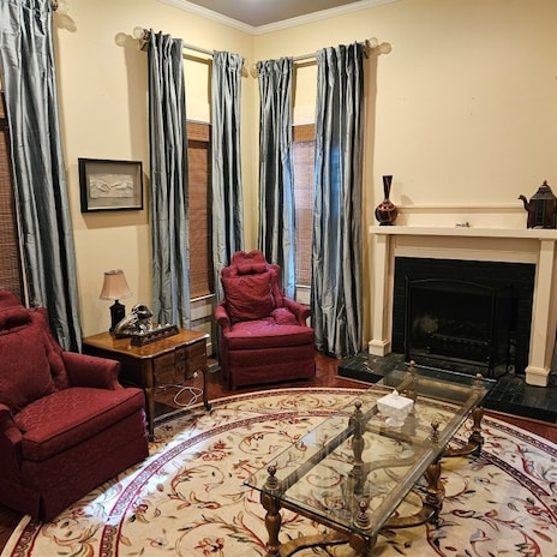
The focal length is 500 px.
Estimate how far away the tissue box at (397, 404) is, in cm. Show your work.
Endpoints: (376, 404), (414, 404)
Actual size ≈ 19.2 cm
Size in pixels = 414 - 376 = 38 px
Depth = focal length * actual size / size in pixels = 500 * 19.2 / 38 = 252.6 cm
